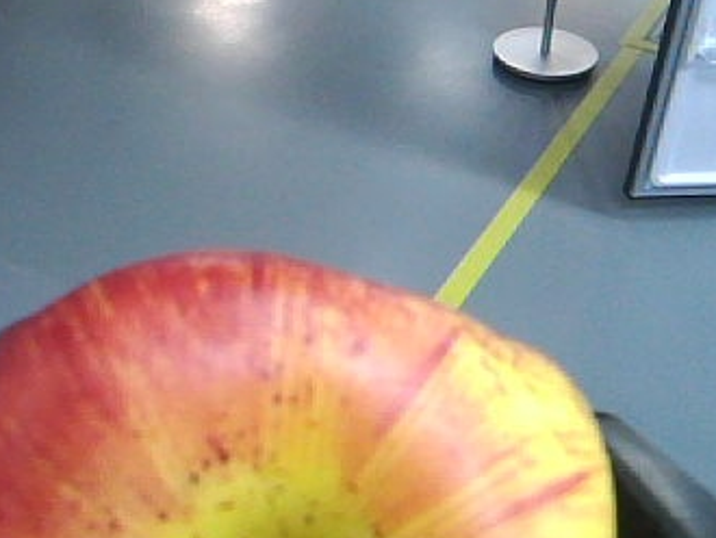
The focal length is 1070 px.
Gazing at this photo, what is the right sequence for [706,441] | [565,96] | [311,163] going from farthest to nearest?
[565,96] → [311,163] → [706,441]

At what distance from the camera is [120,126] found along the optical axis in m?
2.499

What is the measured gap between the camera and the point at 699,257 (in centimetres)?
220.2

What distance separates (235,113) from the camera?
257.6 cm

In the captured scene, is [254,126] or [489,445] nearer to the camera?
[489,445]

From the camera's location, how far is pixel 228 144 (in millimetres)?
2460

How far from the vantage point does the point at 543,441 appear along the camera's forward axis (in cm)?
9.3

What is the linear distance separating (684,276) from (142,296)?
2.158 m

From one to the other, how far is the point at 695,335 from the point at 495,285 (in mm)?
367

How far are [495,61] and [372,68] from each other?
332 mm

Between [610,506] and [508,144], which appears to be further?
[508,144]

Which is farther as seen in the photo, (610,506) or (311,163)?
(311,163)

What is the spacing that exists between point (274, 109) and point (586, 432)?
99.89 inches

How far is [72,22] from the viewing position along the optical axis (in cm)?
292.8

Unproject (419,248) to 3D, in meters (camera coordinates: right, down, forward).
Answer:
(0.124, -0.042, 2.182)

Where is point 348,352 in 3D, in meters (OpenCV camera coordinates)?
(-0.001, 0.007, 0.091)

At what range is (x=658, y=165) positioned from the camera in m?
2.217

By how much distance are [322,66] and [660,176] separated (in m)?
0.961

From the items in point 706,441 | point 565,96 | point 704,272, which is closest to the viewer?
point 706,441

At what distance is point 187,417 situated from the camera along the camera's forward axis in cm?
8.7

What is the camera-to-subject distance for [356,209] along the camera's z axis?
228.0cm

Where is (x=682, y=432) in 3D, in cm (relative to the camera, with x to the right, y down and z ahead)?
(52.9, 26.8, 182.3)
